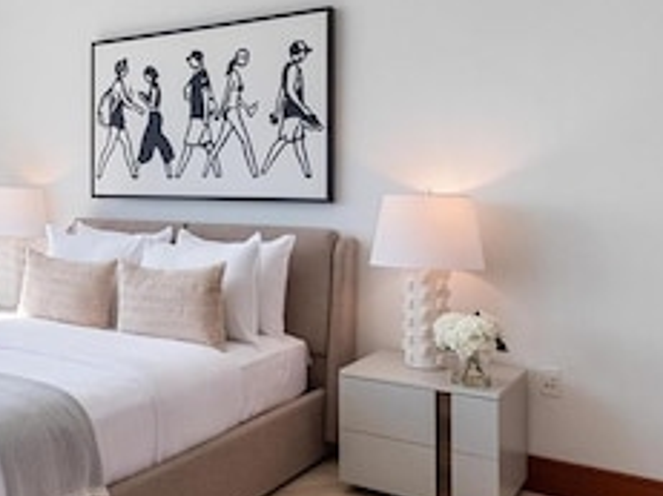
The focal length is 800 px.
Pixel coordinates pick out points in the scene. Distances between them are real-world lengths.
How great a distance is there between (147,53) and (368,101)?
4.25 ft

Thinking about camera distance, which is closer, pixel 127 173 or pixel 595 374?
pixel 595 374

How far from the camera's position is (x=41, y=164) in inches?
189

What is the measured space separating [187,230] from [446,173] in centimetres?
130

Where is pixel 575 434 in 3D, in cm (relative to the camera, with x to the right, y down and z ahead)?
(90, 72, 364)

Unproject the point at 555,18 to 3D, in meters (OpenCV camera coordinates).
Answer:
(0.85, -0.94, 3.51)

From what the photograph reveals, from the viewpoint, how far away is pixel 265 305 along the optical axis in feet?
12.3

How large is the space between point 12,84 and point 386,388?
3134mm

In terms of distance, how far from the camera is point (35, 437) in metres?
2.18

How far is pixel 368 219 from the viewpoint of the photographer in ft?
12.9

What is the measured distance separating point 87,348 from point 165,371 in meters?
0.43

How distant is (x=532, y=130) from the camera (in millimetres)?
3592

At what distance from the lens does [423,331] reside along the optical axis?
356 cm

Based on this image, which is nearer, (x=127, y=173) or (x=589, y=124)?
(x=589, y=124)

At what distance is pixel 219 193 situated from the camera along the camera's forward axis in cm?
422

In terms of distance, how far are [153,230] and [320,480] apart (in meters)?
1.51

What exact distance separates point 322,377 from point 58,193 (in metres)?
2.06

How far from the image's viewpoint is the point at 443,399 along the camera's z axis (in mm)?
3294

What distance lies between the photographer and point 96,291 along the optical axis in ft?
11.8

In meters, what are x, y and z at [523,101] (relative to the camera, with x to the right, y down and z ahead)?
(0.74, -0.62, 3.60)
